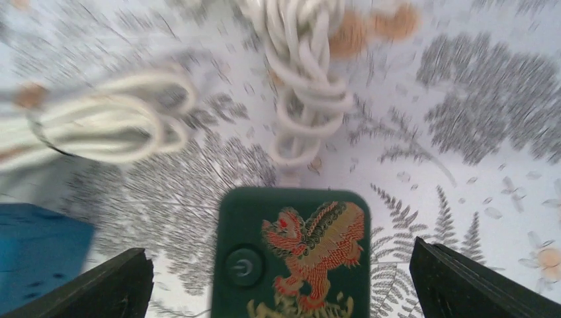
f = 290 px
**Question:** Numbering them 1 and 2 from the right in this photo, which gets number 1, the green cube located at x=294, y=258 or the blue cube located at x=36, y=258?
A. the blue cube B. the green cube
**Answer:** B

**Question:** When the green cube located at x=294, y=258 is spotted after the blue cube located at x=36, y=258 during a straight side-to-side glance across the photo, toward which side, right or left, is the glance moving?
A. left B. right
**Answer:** B

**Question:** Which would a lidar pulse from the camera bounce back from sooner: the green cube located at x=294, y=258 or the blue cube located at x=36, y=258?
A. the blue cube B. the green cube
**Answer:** B

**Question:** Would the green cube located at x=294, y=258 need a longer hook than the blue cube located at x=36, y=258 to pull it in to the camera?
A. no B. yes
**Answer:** A

